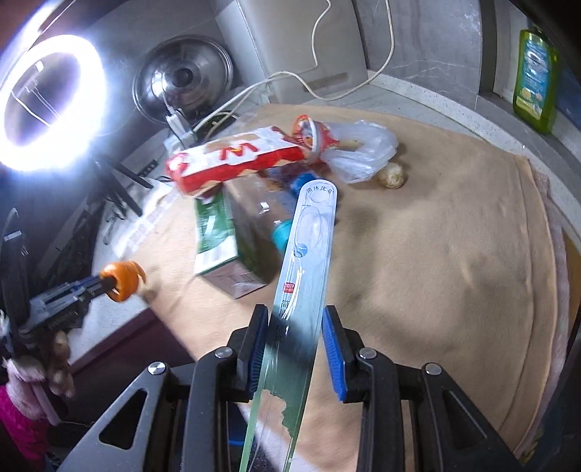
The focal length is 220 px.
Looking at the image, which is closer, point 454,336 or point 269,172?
point 454,336

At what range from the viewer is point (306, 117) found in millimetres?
258

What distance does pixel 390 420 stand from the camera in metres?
0.04

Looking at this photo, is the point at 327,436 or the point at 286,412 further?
the point at 327,436

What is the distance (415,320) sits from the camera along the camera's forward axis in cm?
16.0

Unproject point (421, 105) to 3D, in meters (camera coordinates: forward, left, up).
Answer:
(0.376, -0.298, 0.340)

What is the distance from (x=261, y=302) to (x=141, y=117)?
69.4 cm

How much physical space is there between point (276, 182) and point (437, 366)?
0.22m

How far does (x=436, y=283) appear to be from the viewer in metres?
0.17

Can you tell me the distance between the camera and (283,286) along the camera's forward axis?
0.12 metres

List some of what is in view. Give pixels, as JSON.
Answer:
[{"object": "clear plastic wrapper", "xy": [309, 247]}]

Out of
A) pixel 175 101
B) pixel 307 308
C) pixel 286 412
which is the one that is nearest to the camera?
pixel 286 412

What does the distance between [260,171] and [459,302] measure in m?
0.24

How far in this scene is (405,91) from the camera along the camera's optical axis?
0.40 metres

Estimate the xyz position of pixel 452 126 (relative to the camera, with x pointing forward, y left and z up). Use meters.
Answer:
(0.317, -0.324, 0.254)

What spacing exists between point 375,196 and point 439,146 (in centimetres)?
17.3

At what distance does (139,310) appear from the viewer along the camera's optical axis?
0.868 feet

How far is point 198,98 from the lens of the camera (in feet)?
1.65
